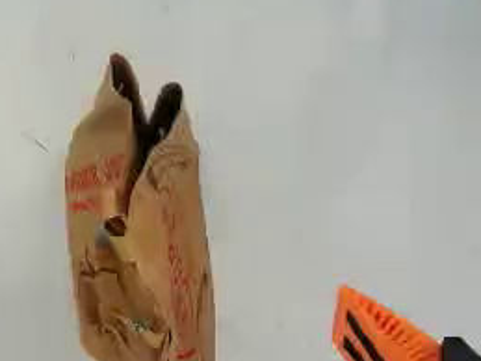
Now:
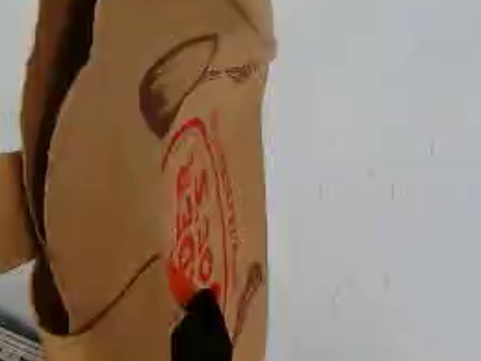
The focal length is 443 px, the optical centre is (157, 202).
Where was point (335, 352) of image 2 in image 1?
out of view
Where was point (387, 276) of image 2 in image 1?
out of view
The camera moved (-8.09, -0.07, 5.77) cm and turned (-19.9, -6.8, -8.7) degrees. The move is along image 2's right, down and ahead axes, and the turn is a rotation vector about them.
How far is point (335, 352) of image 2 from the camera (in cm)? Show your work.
In image 1: out of view, so can't triangulate
Depth by eye ≈ 73.1 cm
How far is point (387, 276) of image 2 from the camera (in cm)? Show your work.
In image 1: out of view, so can't triangulate
Depth by eye ≈ 68.1 cm
